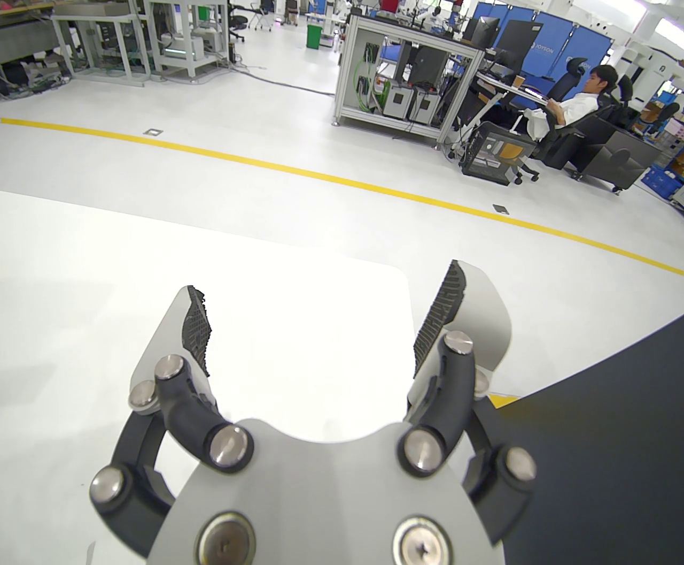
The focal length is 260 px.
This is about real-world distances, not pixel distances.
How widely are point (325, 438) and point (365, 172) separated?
209.5 cm

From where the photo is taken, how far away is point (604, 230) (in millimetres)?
2156

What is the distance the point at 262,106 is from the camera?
8.889 ft

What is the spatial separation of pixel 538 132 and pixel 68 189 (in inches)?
144.73

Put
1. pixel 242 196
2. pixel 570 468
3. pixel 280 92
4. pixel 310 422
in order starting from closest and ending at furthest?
pixel 310 422 → pixel 570 468 → pixel 242 196 → pixel 280 92

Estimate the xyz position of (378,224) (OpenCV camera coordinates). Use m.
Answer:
(0.304, -0.317, 1.639)

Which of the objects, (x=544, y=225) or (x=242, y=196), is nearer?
(x=242, y=196)

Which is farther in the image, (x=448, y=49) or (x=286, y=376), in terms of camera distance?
(x=448, y=49)

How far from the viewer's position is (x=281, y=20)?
7036 millimetres

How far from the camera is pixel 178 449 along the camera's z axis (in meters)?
0.24

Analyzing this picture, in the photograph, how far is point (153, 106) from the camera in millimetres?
2370

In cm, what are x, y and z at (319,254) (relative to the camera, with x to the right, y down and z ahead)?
(-1.9, -3.4, 44.2)

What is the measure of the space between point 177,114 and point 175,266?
2710mm

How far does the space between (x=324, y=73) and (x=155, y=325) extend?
5.17m

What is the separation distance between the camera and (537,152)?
9.865 feet

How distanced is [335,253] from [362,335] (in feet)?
3.56

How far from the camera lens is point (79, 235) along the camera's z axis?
39.3cm

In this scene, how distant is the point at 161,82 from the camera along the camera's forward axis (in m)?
2.86

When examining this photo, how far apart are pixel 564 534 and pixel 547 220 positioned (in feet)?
7.61

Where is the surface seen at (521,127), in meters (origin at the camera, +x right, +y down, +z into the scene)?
(1.822, -1.393, 2.273)

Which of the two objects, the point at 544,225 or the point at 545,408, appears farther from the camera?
the point at 544,225

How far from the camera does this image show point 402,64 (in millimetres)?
2575

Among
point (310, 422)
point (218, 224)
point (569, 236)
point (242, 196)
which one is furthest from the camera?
point (569, 236)
